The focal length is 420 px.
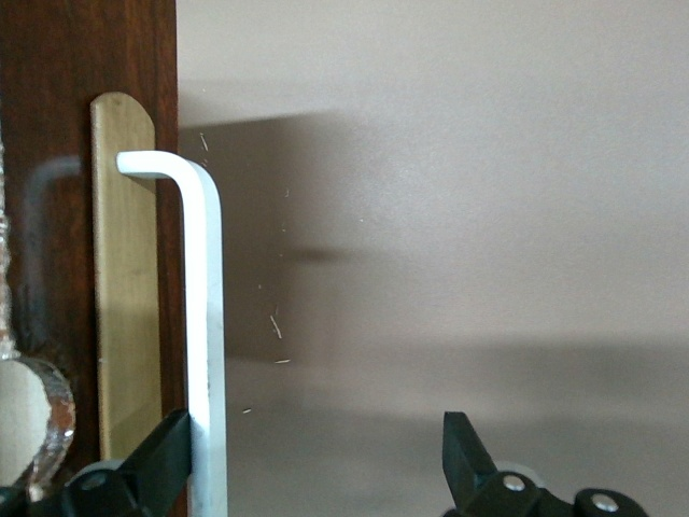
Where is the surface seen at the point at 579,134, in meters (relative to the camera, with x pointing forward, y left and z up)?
(0.241, -0.135, 0.075)

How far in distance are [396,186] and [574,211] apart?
106 mm

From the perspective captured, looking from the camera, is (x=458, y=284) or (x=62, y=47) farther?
(x=458, y=284)

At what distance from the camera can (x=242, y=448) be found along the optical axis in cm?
30.1

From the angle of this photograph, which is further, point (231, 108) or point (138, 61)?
point (231, 108)

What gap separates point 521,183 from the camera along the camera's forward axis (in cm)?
25.0

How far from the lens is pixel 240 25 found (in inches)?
11.31

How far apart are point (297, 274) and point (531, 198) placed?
15.6cm

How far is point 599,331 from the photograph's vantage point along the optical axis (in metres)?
0.244

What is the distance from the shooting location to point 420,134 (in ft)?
0.861

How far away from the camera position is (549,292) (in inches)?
9.81

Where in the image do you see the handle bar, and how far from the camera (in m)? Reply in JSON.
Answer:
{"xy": [206, 324], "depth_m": 0.132}

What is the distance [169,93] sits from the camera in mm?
173

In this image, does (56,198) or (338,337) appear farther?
(338,337)

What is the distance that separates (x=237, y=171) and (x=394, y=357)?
167mm

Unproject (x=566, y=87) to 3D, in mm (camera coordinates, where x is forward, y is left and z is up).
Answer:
(242, -128, 103)

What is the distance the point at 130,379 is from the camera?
5.75 inches

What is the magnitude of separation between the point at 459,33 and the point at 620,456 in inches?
10.67
